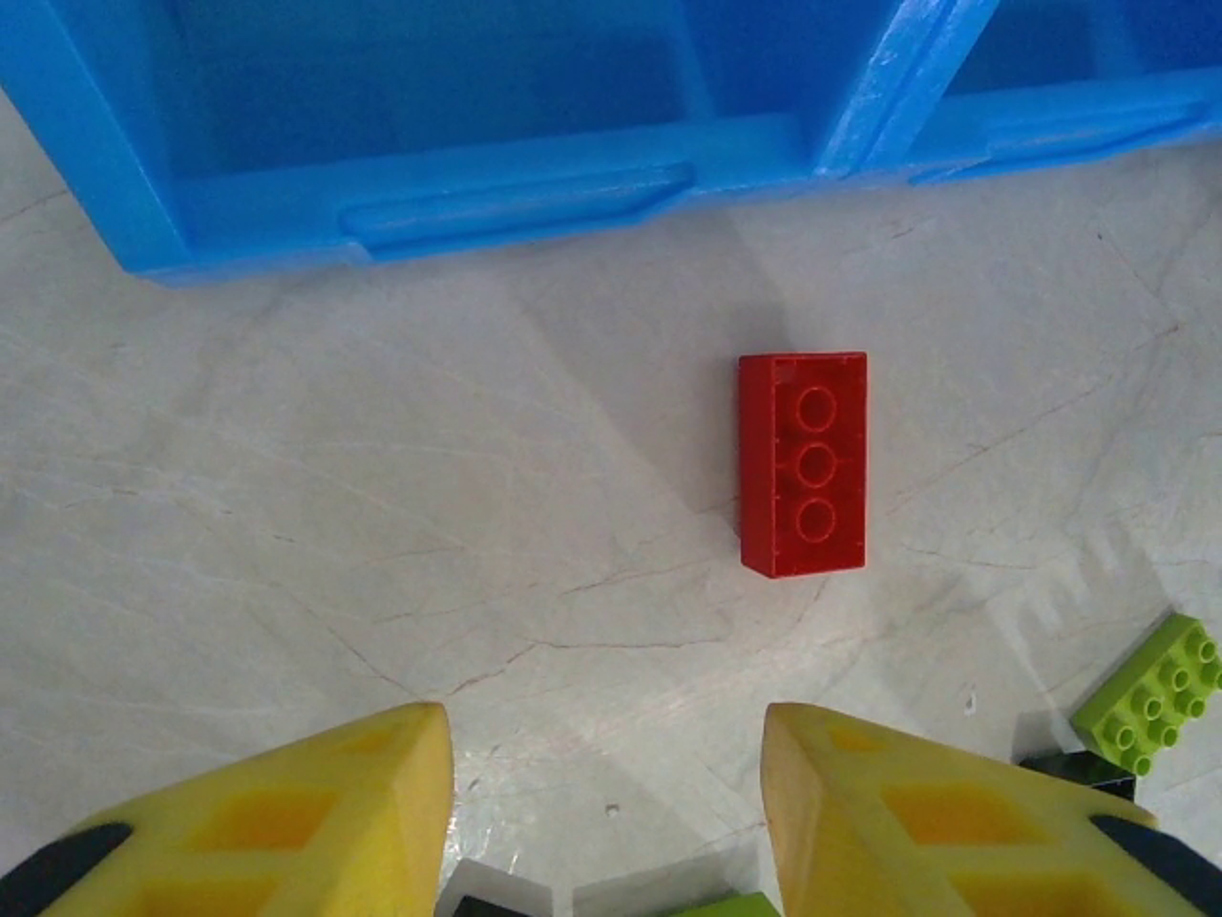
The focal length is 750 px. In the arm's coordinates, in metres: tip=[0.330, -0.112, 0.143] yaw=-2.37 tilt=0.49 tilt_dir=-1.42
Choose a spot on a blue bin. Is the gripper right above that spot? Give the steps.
Blue bin: pixel (495, 180)
Spot straight below the gripper: (471, 561)
Error right in the picture ≈ -0.001 m
Error up in the picture ≈ 0.088 m
Picture right, in the arm's axes = (cos(yaw), sin(yaw)) = (cos(-2.37), sin(-2.37)) = (-0.717, -0.697)
Picture up, in the arm's axes = (-sin(yaw), cos(yaw)) = (0.697, -0.717)
Move = error right × picture right + error up × picture up = -0.001 × (-0.717, -0.697) + 0.088 × (0.697, -0.717) = (0.062, -0.062) m
Target = tip + move = (0.330, -0.112) + (0.062, -0.062) = (0.392, -0.174) m
Distance to move = √(0.062² + (-0.062)²) = 0.088 m
Lined up (within 0.02 m)? 0.088 ≥ 0.02, so no
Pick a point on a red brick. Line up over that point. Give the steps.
Red brick: pixel (804, 461)
Spot straight below the gripper: (471, 561)
Error right in the picture ≈ 0.094 m
Error up in the picture ≈ 0.027 m
Picture right, in the arm's axes = (cos(yaw), sin(yaw)) = (cos(-2.37), sin(-2.37)) = (-0.717, -0.697)
Picture up, in the arm's axes = (-sin(yaw), cos(yaw)) = (0.697, -0.717)
Move = error right × picture right + error up × picture up = 0.094 × (-0.717, -0.697) + 0.027 × (0.697, -0.717) = (-0.049, -0.085) m
Target = tip + move = (0.330, -0.112) + (-0.049, -0.085) = (0.281, -0.197) m
Distance to move = √((-0.049)² + (-0.085)²) = 0.098 m
Already lined up (within 0.02 m)? 0.098 ≥ 0.02, so no
